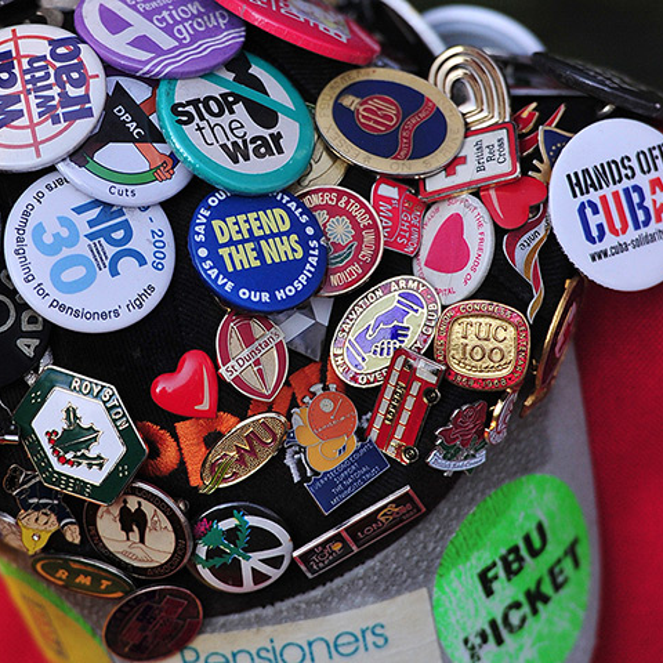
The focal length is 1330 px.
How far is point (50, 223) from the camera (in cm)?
32.0
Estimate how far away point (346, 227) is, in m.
0.34
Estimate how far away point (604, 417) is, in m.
0.41
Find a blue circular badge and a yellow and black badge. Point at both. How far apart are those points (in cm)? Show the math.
Blue circular badge: pixel (238, 126), depth ≈ 33.3 cm
Yellow and black badge: pixel (390, 122), depth ≈ 34.8 cm
Gap in the image plane ≈ 4.0 cm
Depth gap = 34.8 - 33.3 = 1.5 cm
Straight-line distance = √(gap in the image plane² + depth gap²) = √(4.0² + 1.5²) = 4.3 cm
